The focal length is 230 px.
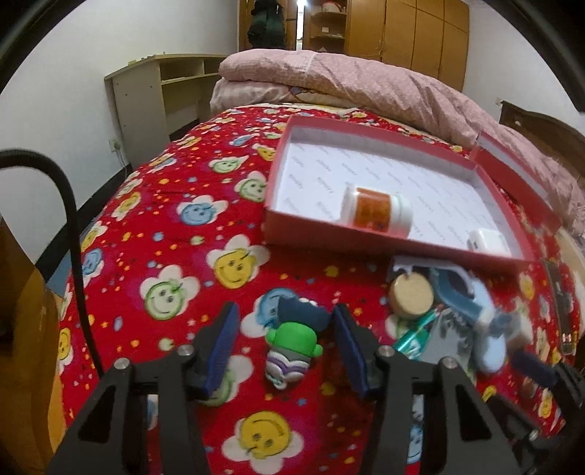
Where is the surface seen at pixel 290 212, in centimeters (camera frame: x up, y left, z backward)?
(3.0, -0.6, -17.4)

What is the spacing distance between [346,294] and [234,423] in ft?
0.333

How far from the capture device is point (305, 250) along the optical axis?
6.06 inches

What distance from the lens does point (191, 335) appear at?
0.116 meters

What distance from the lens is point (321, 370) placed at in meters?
0.108

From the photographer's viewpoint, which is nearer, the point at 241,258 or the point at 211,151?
the point at 241,258

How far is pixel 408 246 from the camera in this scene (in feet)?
0.421

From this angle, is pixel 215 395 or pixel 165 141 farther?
pixel 165 141

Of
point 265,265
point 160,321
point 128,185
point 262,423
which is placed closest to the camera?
point 262,423

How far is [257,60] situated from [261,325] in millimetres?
775

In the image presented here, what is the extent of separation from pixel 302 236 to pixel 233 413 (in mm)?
113

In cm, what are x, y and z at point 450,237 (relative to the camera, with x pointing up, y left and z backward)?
(1.2, -15.7, -16.7)

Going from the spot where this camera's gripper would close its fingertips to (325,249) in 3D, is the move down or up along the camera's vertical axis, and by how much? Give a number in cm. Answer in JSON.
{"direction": "up", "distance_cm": 3.5}

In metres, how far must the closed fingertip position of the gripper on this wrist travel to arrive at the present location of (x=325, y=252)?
0.050

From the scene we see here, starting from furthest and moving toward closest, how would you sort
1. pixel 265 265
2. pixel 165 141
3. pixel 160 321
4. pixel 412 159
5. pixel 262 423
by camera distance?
pixel 165 141
pixel 412 159
pixel 265 265
pixel 160 321
pixel 262 423

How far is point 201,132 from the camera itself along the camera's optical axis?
1.088 feet

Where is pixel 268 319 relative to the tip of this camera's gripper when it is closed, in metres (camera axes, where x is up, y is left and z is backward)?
(-0.005, 0.008, 0.005)

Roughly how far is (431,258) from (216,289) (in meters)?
0.147

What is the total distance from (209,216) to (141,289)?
7.7 centimetres

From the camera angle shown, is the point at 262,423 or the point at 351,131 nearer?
the point at 262,423

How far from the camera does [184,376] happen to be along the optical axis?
0.063 m

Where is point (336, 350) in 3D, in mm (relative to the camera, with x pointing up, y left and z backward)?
(-56, -30, -114)

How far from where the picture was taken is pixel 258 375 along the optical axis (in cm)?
10.6

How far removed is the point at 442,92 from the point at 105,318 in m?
1.024

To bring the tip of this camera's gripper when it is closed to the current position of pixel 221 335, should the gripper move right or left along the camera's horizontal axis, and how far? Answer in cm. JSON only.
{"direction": "left", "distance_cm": 2.6}

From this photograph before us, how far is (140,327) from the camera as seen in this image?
112 mm

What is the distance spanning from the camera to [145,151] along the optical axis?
106.5cm
